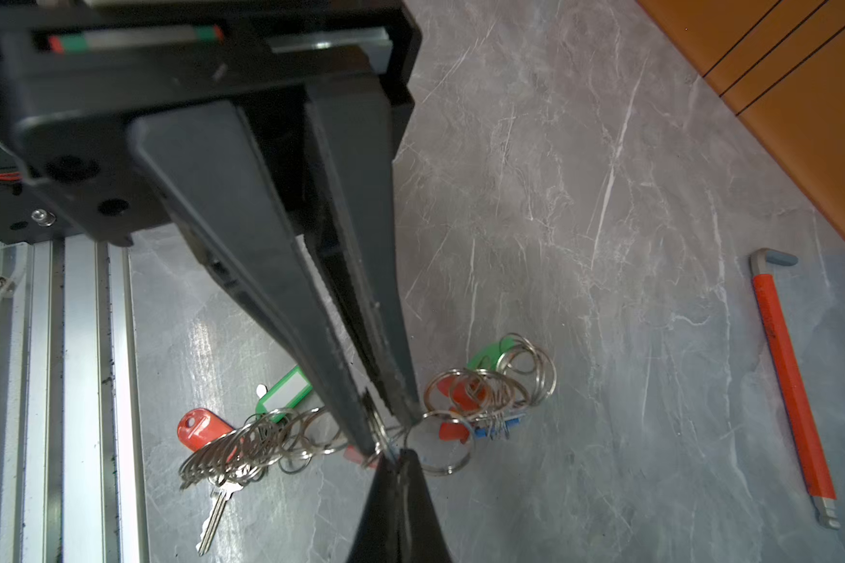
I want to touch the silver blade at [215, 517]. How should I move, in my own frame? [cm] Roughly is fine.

11 cm to the left; 13 cm down; 6 cm forward.

